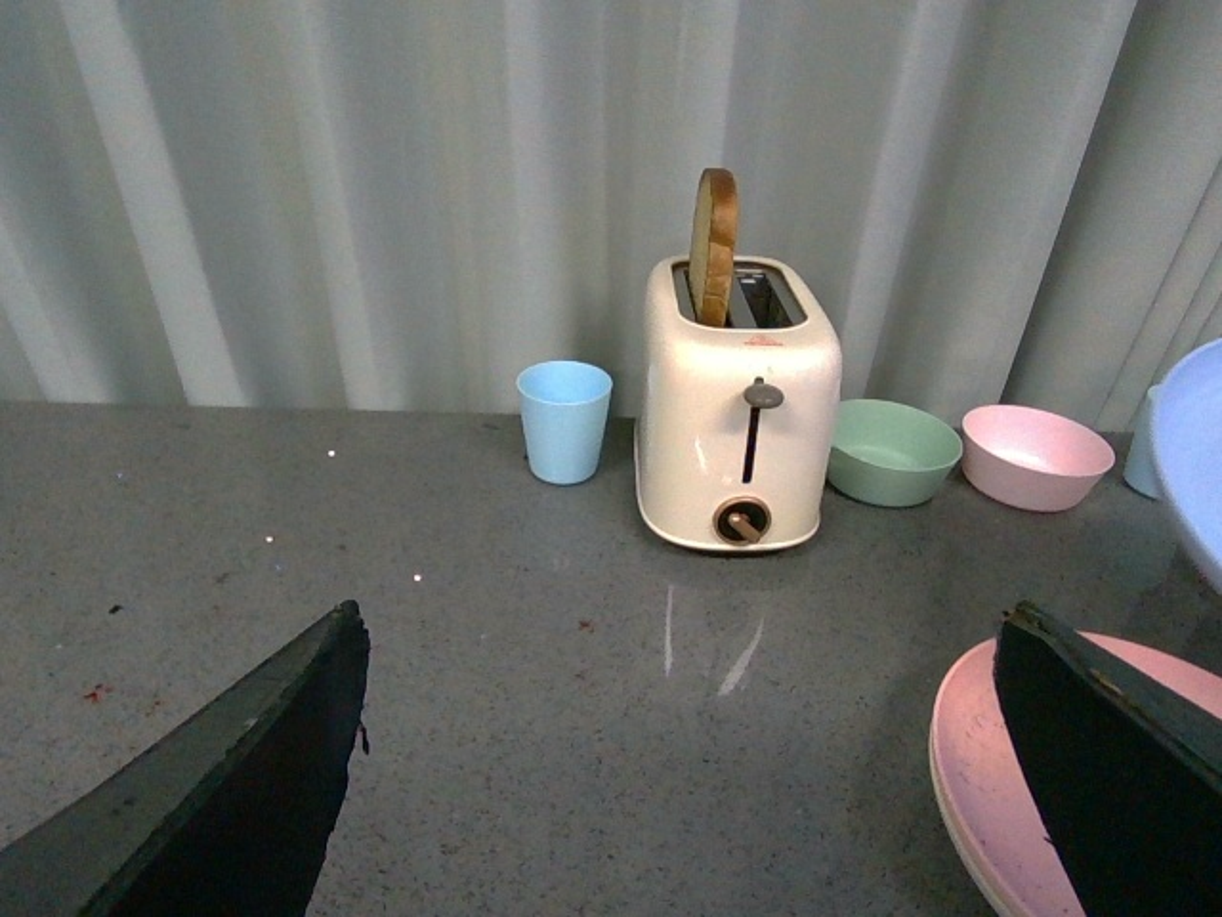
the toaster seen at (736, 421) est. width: 13 centimetres.
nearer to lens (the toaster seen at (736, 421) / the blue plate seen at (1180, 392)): The blue plate.
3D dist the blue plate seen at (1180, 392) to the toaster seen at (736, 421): 23 centimetres.
